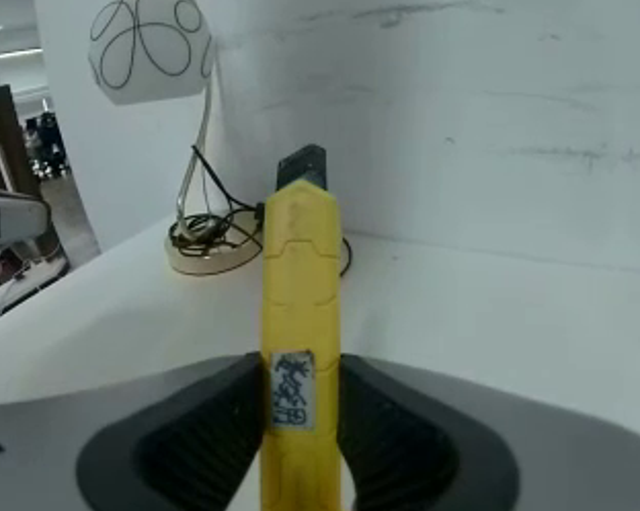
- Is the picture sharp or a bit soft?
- The picture is a bit soft, with fine details blurred.
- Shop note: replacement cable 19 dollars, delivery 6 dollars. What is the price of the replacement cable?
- 19 dollars
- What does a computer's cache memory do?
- It keeps frequently used data close at hand so the computer can reach it faster.
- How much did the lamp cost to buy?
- I can't tell what the lamp cost from the photo.
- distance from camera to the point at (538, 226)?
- 0.332 m.
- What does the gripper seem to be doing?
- Holding a yellow tool-like object
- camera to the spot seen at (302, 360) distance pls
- 0.108 m.
